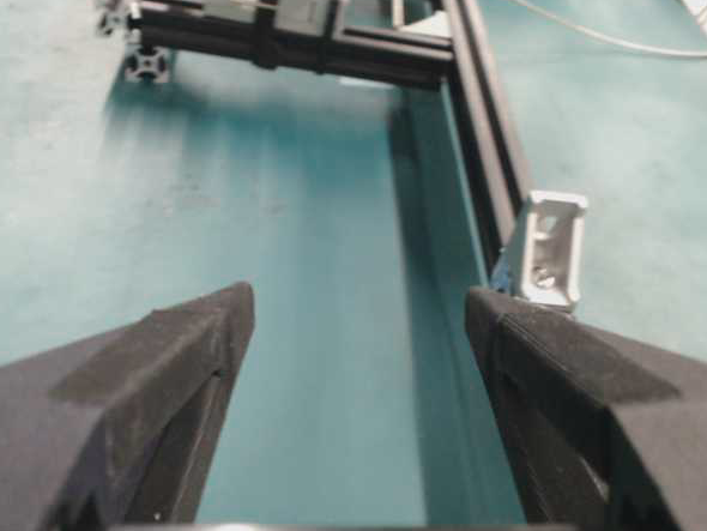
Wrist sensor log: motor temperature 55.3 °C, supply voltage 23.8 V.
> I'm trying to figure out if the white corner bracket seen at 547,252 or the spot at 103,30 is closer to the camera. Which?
white corner bracket seen at 547,252
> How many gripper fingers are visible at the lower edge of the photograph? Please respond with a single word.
Two
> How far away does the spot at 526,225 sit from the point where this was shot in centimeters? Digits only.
25.0
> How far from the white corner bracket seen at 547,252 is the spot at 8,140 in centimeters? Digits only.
22.6
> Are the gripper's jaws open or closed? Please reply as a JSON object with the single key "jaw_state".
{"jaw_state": "open"}
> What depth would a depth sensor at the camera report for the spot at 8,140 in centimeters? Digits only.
32.1
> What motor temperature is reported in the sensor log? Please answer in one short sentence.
The reported motor temperature is 55.3 °C.
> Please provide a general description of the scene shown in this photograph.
The photograph shows a teal surface on which dark metal profiles form part of a frame, with a silver bracket attached to the profile on the right. Two dark gripper fingers extend into view from the lower corners, and a pale cable is visible at the upper right.
